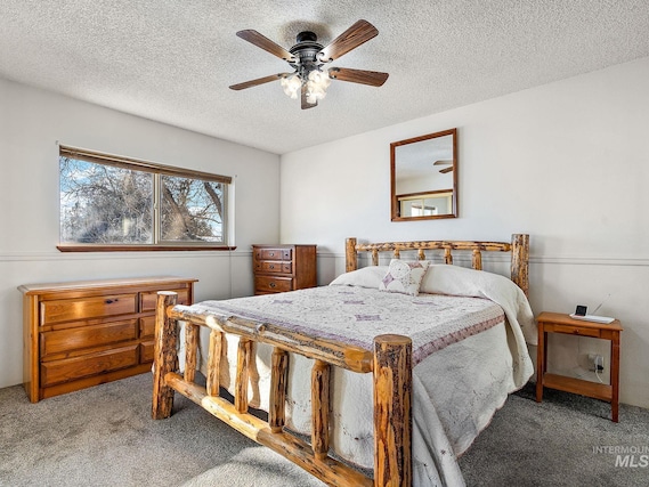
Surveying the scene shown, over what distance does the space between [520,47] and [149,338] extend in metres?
3.74

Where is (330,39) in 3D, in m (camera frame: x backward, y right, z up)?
(-2.28, 0.03, 1.33)

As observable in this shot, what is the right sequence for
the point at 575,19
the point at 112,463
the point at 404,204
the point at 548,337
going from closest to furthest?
1. the point at 112,463
2. the point at 575,19
3. the point at 548,337
4. the point at 404,204

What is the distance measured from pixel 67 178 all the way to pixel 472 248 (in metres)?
3.85

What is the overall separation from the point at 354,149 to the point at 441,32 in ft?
6.94

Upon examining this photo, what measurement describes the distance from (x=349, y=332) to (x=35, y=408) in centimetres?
237

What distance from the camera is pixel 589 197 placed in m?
2.84

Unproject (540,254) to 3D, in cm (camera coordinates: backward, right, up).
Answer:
(-306, 183, -10)

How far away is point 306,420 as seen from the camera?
1.51 metres

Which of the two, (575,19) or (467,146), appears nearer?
(575,19)

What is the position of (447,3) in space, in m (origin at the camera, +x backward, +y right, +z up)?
(-1.99, 0.69, 1.34)

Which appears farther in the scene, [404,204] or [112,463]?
[404,204]

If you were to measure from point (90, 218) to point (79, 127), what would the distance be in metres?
0.86

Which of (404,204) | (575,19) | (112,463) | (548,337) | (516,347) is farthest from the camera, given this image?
(404,204)

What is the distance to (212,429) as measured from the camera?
216cm

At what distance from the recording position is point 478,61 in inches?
103

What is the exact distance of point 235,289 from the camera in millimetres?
4552

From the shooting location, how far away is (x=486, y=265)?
3328mm

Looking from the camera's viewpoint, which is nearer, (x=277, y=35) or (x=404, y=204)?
(x=277, y=35)

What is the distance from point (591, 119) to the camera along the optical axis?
2.85 m

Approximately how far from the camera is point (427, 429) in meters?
1.25

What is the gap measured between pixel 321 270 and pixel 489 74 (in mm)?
2804

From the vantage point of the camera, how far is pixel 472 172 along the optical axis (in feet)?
11.3
